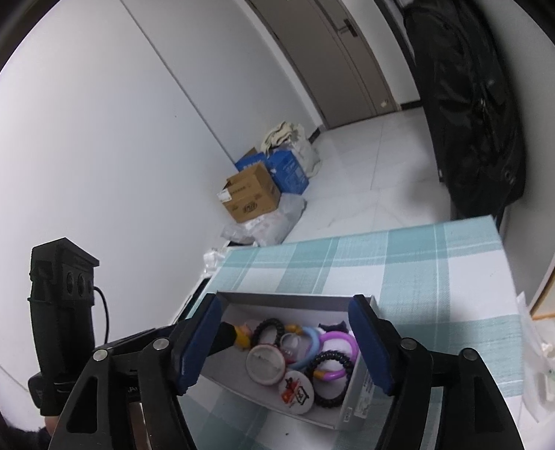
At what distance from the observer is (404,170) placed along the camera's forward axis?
1082 mm

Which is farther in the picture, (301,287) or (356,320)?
(301,287)

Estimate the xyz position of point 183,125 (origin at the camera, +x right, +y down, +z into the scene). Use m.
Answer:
(-0.528, -0.559, 1.112)

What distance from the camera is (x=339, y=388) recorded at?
0.146 m

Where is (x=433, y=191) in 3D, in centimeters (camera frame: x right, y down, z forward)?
(69.3, -16.1, 84.3)

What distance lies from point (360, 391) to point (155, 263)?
1.047 m

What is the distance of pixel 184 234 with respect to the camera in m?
1.085

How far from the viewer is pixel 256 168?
45.12 inches

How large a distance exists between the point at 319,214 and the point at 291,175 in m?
0.342

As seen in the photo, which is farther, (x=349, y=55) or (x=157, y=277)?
(x=349, y=55)

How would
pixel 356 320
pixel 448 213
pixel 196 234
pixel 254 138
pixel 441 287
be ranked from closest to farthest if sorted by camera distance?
pixel 356 320 → pixel 441 287 → pixel 448 213 → pixel 196 234 → pixel 254 138

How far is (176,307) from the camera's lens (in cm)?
99.7

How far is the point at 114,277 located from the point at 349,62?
247.5cm

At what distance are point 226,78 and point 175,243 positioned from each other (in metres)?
1.217

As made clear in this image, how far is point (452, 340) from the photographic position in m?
0.126

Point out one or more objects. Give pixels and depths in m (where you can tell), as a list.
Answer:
- grey open box [357,405]: 0.106 m
- plastic bag [549,368]
- purple ring [340,339]

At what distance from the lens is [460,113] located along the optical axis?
22.5cm

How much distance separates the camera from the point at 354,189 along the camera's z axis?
46.86 inches
